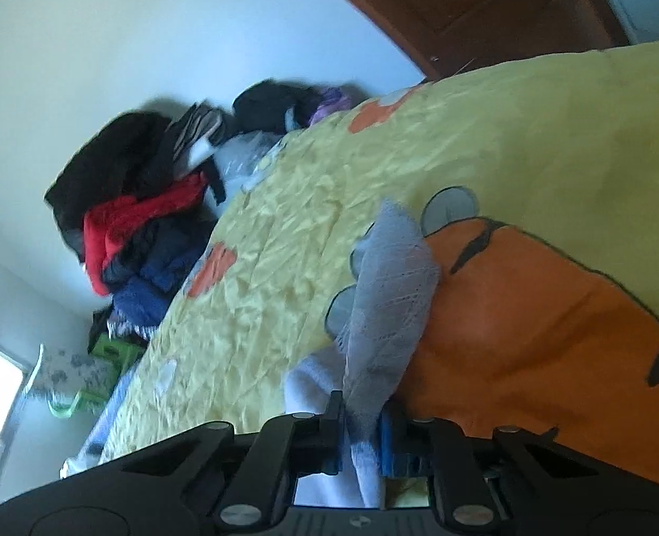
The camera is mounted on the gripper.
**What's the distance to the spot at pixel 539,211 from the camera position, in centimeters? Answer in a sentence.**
The spot at pixel 539,211 sits 13.2 cm from the camera.

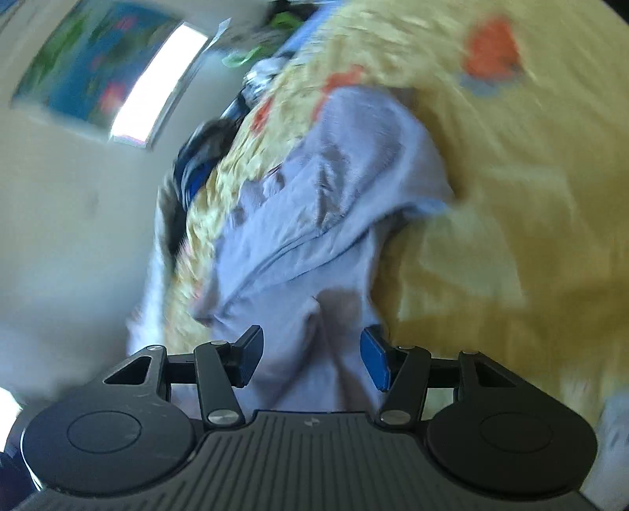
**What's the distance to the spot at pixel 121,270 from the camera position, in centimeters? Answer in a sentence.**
The spot at pixel 121,270 sits 192.1 cm from the camera.

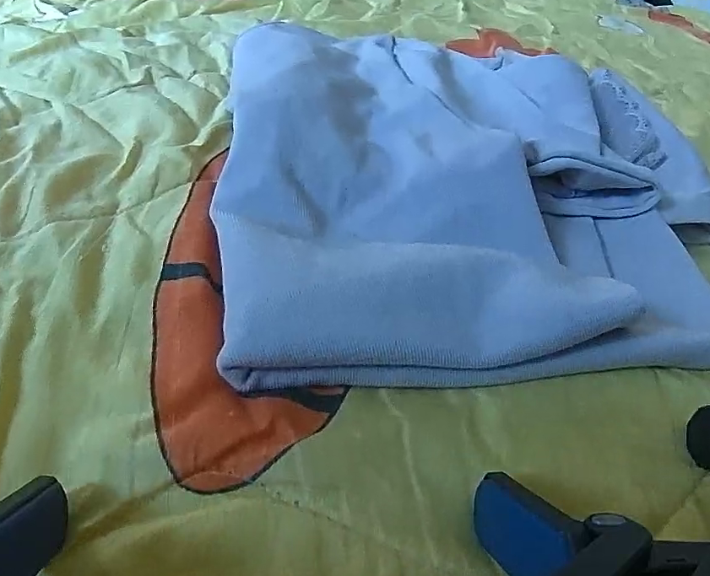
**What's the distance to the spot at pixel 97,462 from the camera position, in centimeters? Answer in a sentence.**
The spot at pixel 97,462 sits 14.6 cm from the camera.

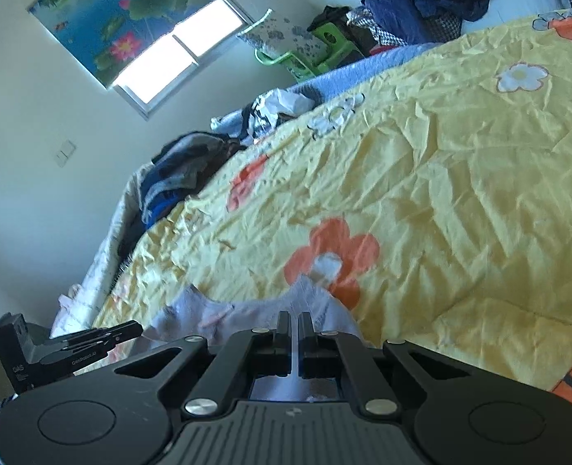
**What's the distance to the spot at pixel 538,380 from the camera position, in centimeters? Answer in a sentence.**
The spot at pixel 538,380 sits 8.6 cm from the camera.

